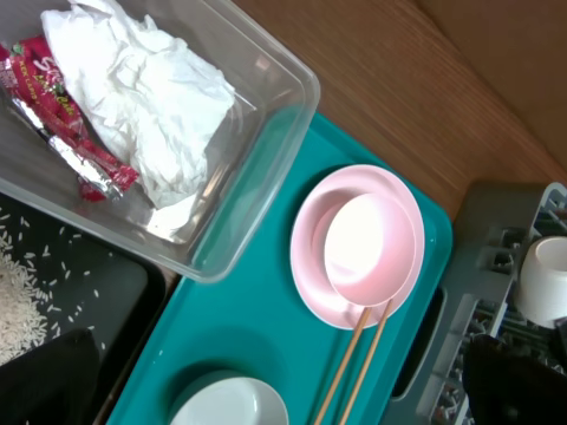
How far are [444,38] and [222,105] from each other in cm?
33.2

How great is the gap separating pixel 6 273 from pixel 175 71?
21.4 centimetres

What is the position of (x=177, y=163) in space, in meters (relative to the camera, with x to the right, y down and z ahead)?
(-0.090, -0.042, 0.326)

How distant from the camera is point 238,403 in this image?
391mm

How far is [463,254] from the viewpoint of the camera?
19.50 inches

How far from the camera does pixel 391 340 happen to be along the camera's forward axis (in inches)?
19.18

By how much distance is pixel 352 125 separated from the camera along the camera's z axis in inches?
17.64

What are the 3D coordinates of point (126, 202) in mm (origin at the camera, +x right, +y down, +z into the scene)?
(-137, -9, 336)

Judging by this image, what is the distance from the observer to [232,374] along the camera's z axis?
368 mm

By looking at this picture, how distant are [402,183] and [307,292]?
167 millimetres

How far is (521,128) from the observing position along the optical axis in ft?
1.898

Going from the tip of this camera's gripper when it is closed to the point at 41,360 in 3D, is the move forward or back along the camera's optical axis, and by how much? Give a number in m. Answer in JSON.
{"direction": "back", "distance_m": 0.021}

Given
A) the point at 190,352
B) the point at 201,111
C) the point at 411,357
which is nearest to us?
the point at 201,111

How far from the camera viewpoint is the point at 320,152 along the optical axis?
42.8 cm

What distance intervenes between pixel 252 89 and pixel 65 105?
159 millimetres

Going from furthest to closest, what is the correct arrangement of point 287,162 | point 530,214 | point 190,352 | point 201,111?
point 530,214 → point 190,352 → point 201,111 → point 287,162

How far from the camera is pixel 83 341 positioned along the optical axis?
8.9 cm

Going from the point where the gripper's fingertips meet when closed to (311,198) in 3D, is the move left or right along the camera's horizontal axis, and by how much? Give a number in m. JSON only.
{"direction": "right", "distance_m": 0.030}

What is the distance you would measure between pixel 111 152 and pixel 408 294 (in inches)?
14.41

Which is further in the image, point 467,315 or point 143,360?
point 467,315

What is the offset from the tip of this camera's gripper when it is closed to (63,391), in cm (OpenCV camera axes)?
(-4.6, 0.4, -1.5)

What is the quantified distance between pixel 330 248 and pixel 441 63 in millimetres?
291

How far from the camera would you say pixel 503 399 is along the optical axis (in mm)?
79

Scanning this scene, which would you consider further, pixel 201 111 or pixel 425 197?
pixel 425 197

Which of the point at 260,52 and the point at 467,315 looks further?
the point at 467,315

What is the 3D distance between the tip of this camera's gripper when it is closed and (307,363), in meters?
0.368

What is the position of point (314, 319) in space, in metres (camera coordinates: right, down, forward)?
(0.036, 0.122, 0.437)
